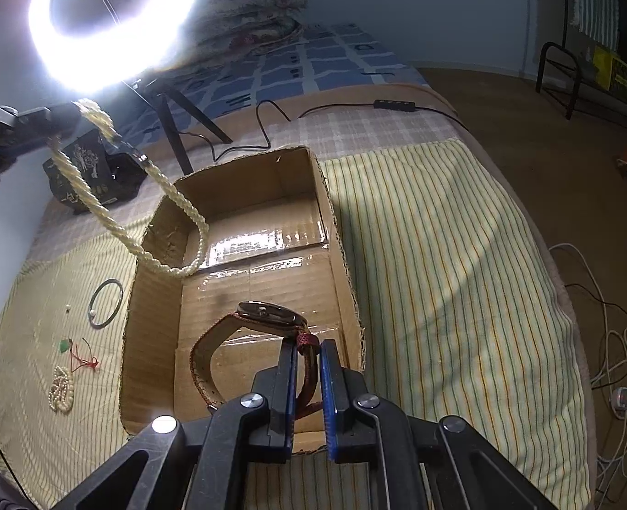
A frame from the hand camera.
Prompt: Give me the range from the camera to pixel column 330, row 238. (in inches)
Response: About 9.4 in.

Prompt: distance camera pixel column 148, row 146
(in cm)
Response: It's roughly 53.7 cm from the lens.

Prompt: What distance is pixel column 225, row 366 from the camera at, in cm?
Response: I'd estimate 21.6 cm.

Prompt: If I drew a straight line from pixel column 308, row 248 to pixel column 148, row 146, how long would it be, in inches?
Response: ~20.5 in

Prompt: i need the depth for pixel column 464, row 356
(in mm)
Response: About 193 mm from the camera.

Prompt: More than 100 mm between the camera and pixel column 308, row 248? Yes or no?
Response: yes

